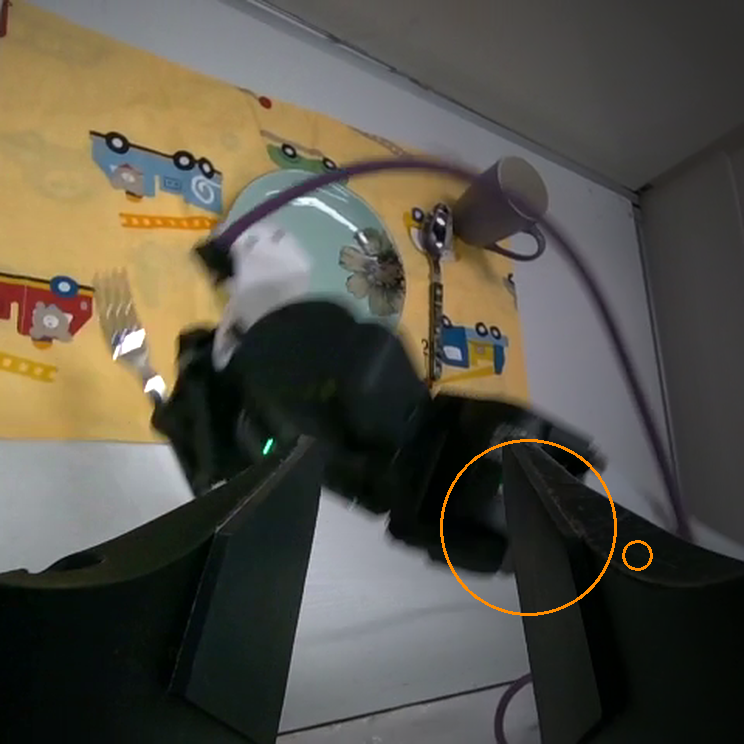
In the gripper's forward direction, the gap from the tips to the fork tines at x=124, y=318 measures 266 millimetres.
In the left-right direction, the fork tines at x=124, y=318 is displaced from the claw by 242 millimetres to the left.
